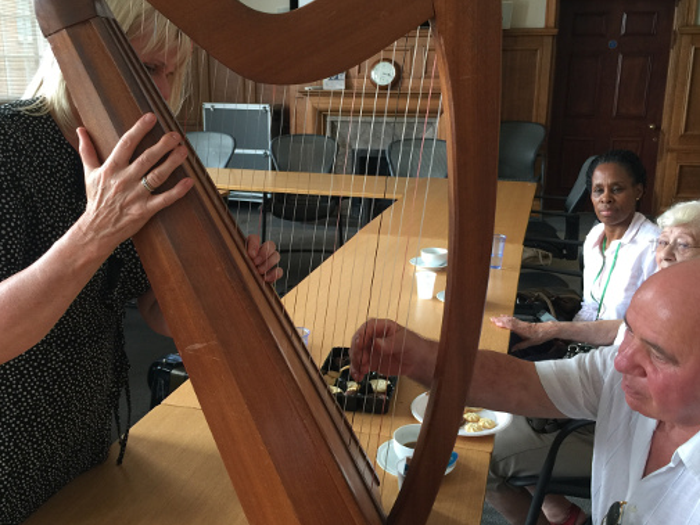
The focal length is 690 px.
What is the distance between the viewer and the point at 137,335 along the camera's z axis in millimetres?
3743

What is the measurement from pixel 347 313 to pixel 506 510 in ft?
2.31

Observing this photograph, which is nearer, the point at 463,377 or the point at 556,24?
the point at 463,377

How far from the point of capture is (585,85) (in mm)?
7081

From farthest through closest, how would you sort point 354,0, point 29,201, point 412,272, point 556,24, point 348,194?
point 556,24 > point 348,194 > point 412,272 > point 29,201 > point 354,0

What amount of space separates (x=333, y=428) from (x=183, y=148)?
39cm

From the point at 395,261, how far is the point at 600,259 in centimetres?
75

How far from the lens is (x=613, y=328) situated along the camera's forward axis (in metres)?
2.17

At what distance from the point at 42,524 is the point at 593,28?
23.4ft

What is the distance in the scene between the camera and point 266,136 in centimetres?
688

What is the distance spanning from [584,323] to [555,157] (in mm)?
5494

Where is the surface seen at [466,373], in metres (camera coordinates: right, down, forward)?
(0.13, 0.13, 0.79)

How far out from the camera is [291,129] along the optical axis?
7153mm

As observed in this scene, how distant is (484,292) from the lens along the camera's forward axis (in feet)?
2.44

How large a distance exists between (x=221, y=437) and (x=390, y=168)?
4168 mm

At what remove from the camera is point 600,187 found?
104 inches

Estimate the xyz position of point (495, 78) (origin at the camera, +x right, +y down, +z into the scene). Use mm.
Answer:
(144, -182, 685)

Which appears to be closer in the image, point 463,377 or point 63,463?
point 463,377

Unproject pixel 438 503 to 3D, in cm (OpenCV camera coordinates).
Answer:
(14, 37, 108)

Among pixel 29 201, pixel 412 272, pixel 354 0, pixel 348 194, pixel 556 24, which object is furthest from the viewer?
pixel 556 24

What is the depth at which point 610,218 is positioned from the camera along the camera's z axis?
2.50m

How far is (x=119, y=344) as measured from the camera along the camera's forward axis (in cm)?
110

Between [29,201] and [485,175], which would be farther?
[29,201]
